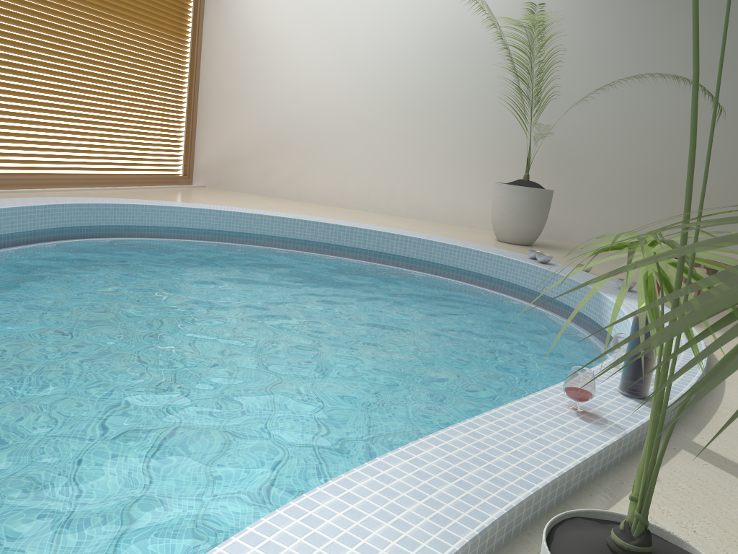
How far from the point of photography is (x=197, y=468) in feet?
6.91

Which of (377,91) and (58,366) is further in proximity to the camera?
(377,91)

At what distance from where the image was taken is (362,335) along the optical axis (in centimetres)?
384

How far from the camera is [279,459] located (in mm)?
2236

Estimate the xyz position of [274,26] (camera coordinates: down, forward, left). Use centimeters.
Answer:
(-343, 875, 130)

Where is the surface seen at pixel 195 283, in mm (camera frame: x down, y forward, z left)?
(49, 4600, 1247)

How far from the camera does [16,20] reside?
6.45 m

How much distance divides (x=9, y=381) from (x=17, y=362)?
23cm

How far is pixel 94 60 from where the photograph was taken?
755 centimetres

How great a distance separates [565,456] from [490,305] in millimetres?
3372

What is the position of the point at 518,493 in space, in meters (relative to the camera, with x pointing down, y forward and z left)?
(0.52, 1.52, -0.36)

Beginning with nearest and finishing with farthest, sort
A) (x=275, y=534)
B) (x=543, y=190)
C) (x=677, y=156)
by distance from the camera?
(x=275, y=534) < (x=543, y=190) < (x=677, y=156)

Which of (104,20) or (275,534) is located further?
(104,20)

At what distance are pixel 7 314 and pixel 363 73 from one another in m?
6.11

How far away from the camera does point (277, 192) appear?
359 inches

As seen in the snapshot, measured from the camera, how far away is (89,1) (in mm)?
7317

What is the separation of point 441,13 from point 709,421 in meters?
6.86

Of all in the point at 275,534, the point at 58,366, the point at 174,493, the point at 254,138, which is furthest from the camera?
the point at 254,138

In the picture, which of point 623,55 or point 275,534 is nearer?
point 275,534

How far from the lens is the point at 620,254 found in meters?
1.11

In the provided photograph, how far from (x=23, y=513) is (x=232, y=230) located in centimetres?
476

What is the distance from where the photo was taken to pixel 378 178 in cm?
862

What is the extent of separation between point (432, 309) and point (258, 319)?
55.5 inches
